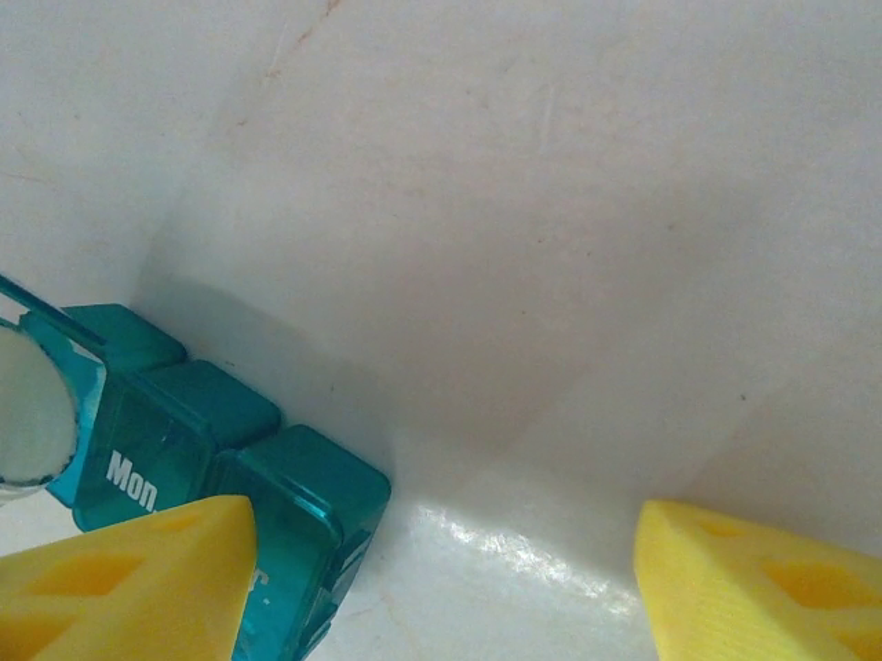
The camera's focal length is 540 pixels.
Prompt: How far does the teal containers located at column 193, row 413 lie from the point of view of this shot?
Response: 9.9 centimeters

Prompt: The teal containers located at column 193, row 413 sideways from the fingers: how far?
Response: Left 4.6 centimeters

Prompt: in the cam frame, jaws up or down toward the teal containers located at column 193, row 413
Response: Up

